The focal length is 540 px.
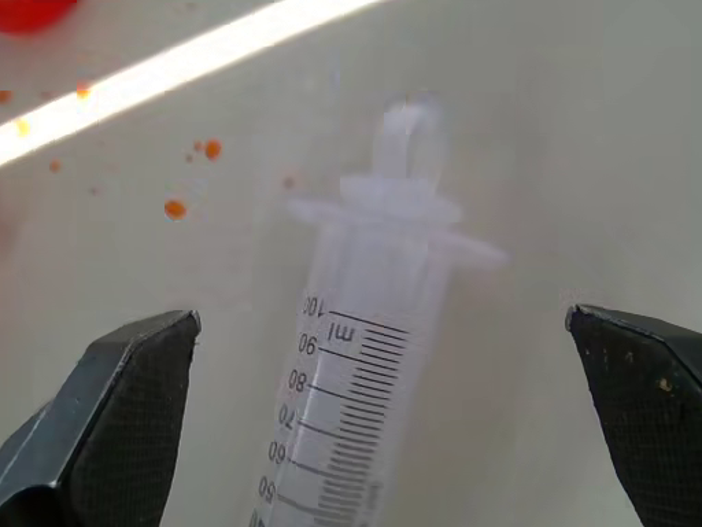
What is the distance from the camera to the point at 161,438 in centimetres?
7.8

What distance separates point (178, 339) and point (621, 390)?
7.1cm

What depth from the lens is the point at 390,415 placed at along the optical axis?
128mm

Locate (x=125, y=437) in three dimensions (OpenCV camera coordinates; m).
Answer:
(-0.029, 0.022, 0.067)

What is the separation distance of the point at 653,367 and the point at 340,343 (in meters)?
0.07

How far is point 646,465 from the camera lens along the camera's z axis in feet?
0.25

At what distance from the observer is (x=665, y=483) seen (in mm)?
73

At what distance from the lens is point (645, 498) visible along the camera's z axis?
78 millimetres

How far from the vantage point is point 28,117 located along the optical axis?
19.7 centimetres

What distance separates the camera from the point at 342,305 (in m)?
0.13

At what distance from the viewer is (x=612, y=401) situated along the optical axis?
8.8 centimetres

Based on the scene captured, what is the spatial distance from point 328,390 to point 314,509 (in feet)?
0.09

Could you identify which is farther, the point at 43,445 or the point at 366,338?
the point at 366,338

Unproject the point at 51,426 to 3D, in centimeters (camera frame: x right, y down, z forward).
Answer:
(-3.5, 1.9, 6.1)

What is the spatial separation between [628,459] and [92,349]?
0.266 ft

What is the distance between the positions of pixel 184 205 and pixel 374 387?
3.46 inches

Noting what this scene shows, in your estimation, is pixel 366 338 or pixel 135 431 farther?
pixel 366 338

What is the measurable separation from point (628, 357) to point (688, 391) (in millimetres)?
14

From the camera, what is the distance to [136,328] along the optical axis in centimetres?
8.5

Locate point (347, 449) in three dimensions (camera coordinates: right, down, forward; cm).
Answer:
(-0.1, 4.4, 12.6)
